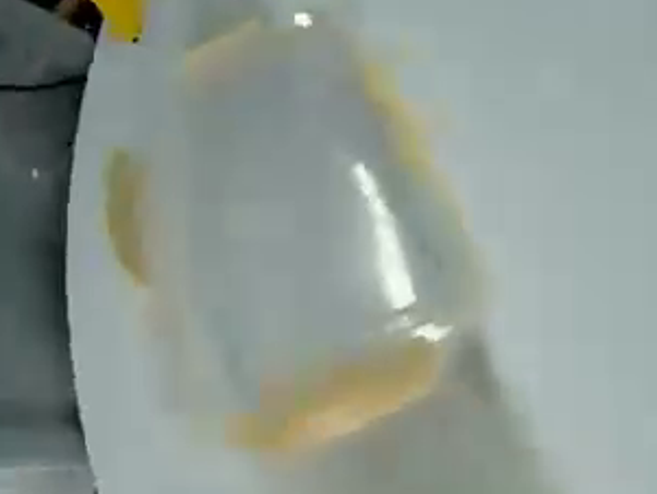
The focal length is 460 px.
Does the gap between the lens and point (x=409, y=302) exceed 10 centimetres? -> yep
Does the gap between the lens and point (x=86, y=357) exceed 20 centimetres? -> yep
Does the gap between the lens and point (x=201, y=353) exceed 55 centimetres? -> nope
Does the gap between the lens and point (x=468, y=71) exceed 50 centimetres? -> nope
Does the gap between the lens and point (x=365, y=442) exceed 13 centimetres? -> yep
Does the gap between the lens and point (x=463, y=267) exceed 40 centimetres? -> nope
